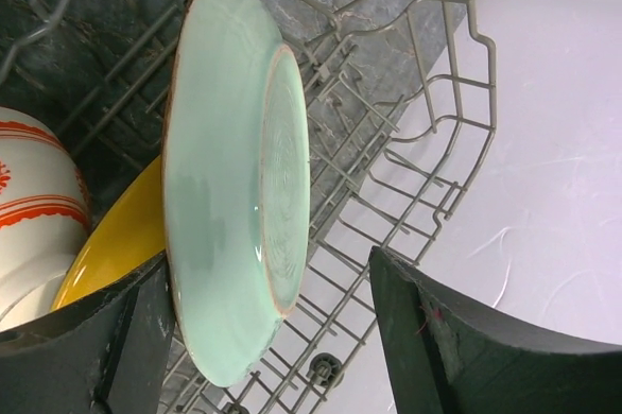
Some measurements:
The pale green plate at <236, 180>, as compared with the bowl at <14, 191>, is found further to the right in the image.
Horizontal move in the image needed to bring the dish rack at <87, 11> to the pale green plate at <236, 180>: right.
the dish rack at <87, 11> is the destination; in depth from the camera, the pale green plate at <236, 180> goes farther
